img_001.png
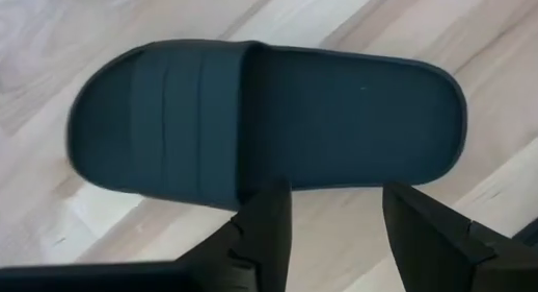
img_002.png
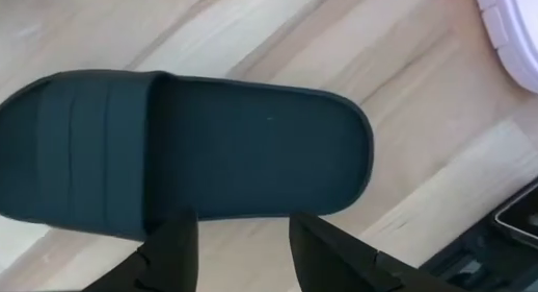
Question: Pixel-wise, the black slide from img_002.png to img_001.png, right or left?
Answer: right

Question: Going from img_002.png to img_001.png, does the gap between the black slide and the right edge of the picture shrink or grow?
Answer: shrink

